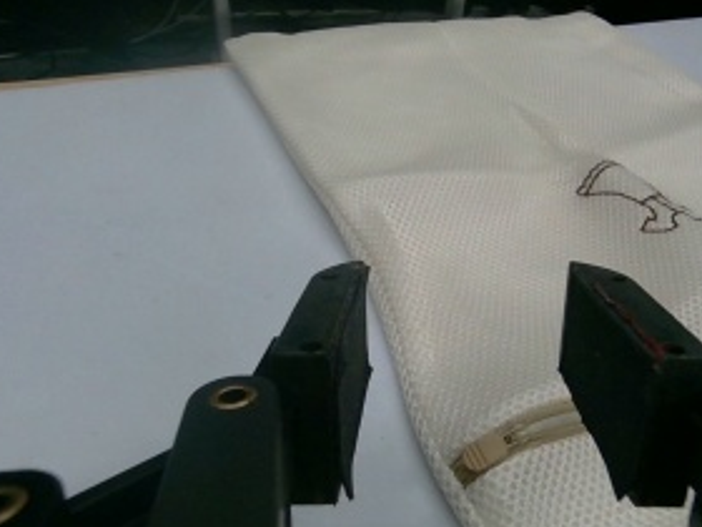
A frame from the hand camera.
### Please identify which of the spot at [332, 309] and the bag at [535, 114] is nearest the camera.
the spot at [332, 309]

### Compute the norm of the vector from the bag at [535, 114] to the spot at [332, 309]. Measure in cm.
about 36.8 cm

### The spot at [241, 330] is less than 50 cm from camera, true? Return a boolean.
true

### Please give distance of the spot at [229, 204] from the spot at [475, 51]. Measure in cm.
about 27.7 cm

